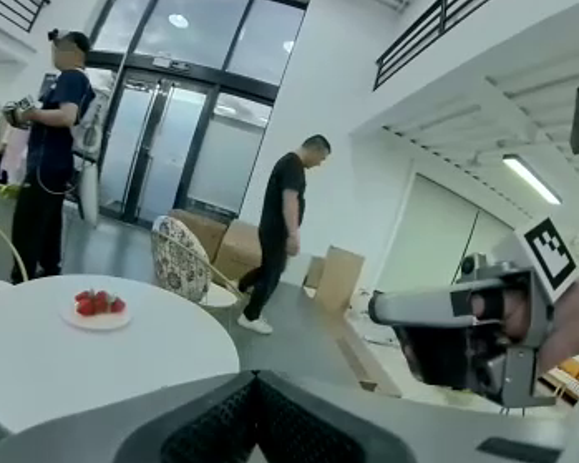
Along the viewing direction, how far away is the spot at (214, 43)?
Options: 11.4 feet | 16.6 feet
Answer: 11.4 feet
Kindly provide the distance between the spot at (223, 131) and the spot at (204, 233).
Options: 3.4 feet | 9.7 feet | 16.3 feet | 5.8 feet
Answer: 5.8 feet
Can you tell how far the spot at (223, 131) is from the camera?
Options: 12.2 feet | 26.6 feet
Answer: 12.2 feet
